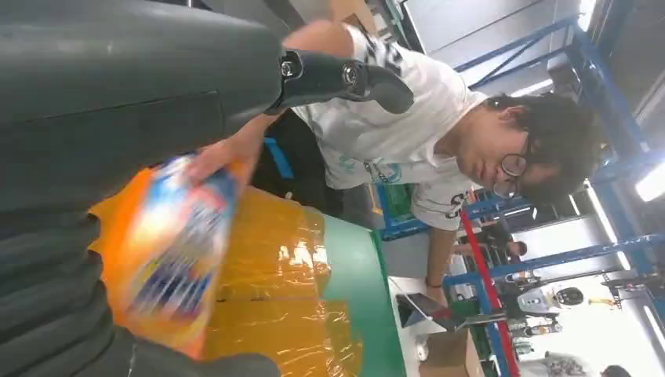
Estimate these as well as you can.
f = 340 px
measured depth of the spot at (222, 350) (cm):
32.8
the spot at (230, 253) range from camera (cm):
37.6
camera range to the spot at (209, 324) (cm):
32.4
